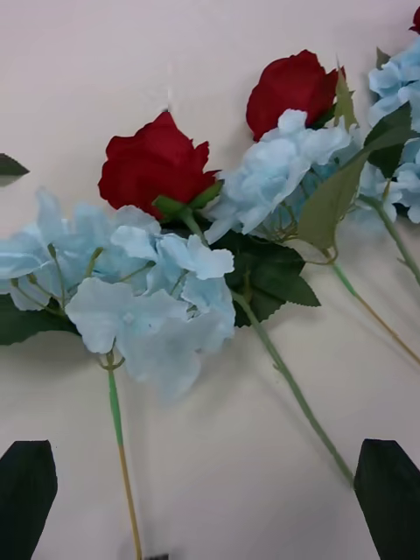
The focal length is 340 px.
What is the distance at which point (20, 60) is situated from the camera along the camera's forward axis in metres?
0.32

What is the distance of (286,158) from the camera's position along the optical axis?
0.747 ft

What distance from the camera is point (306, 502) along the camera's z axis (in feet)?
0.83

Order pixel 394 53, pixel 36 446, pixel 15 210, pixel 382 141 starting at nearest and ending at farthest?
pixel 36 446, pixel 382 141, pixel 15 210, pixel 394 53

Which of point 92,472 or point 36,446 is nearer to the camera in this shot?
point 36,446

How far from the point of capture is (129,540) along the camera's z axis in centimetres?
22.8

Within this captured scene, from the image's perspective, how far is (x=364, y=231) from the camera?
0.33m

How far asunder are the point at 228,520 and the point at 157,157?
0.851 ft

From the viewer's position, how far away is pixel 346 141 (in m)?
0.23

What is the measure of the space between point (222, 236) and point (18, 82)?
0.24 metres

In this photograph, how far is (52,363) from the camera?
0.821ft

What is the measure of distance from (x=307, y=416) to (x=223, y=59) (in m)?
0.36

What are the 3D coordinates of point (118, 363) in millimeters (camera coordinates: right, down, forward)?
(-64, 60, 247)

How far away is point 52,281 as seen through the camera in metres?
0.21

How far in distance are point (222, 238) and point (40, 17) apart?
0.29 m

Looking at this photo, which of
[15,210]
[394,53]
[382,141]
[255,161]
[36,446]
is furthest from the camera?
[394,53]

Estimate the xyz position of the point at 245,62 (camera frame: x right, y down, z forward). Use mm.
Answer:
(40, -234, 365)

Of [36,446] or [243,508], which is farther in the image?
[243,508]

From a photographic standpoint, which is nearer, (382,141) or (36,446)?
(36,446)

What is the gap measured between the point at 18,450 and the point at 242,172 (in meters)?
0.21

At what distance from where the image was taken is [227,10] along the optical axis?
1.252ft

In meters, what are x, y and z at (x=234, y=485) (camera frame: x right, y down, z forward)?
(0.019, 0.150, 0.248)

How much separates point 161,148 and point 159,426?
0.20m
